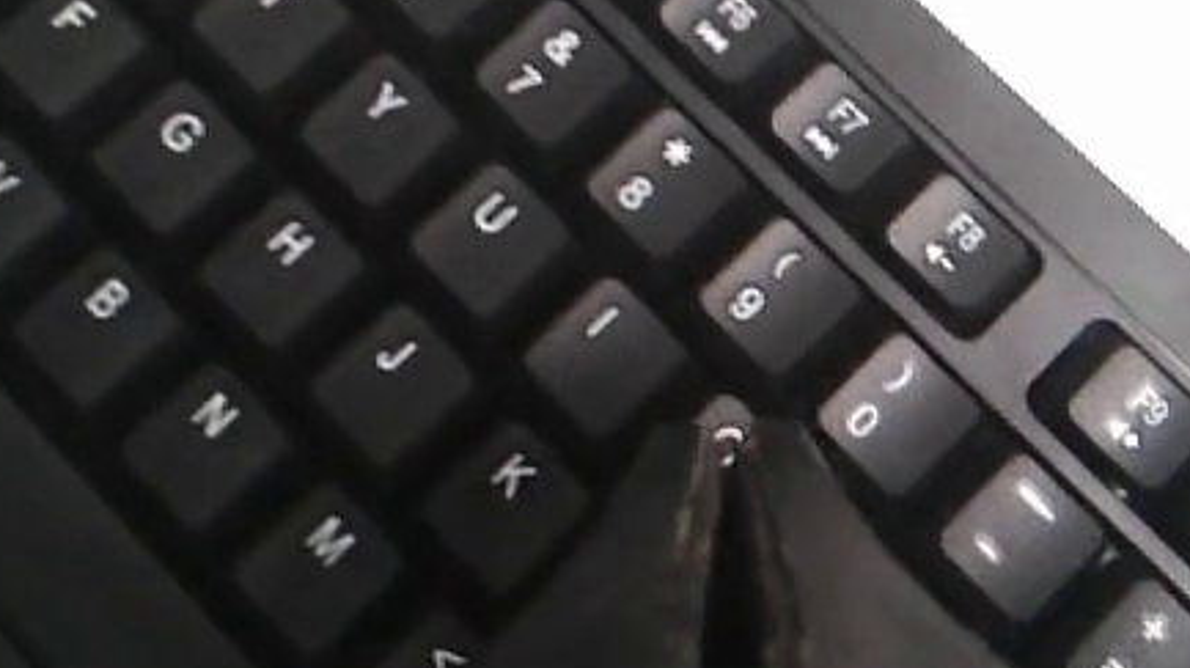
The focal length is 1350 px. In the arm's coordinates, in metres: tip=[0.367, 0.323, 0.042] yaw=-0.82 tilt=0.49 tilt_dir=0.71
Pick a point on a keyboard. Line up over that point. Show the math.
Keyboard: pixel (361, 116)
Going straight down, the gripper lands at: (705, 554)
Gap right in the image ≈ -0.042 m
Gap up in the image ≈ 0.049 m
Image right, in the arm's axes = (cos(yaw), sin(yaw)) = (cos(-0.82), sin(-0.82)) = (0.682, -0.731)
Image up, in the arm's axes = (-sin(yaw), cos(yaw)) = (0.731, 0.682)
Move = gap right · image right + gap up · image up = -0.042 · (0.682, -0.731) + 0.049 · (0.731, 0.682) = (0.007, 0.064) m
Target = tip + move = (0.367, 0.323) + (0.007, 0.064) = (0.374, 0.387) m
Length of the move = √(0.007² + 0.064²) = 0.064 m
Lined up already (within 0.02 m)? 0.064 ≥ 0.02, so no
